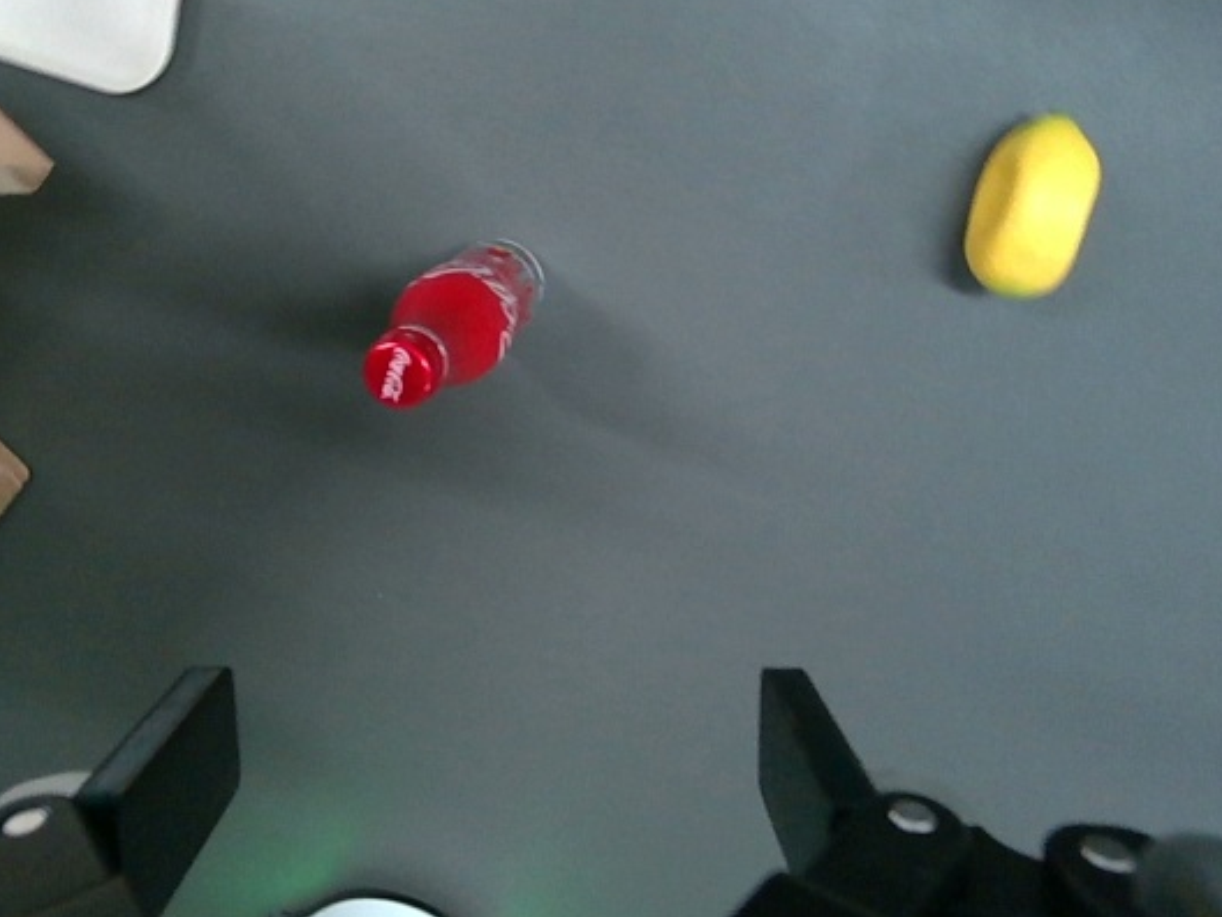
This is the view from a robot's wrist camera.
breadth of the lemon at <1044, 172> ... 52 mm
the small red bottle at <457, 320> distance from lens ... 369 mm
the lemon at <1044, 172> estimated length ... 87 mm
Euclidean distance the small red bottle at <457, 320> to the lemon at <1044, 172> ... 280 mm
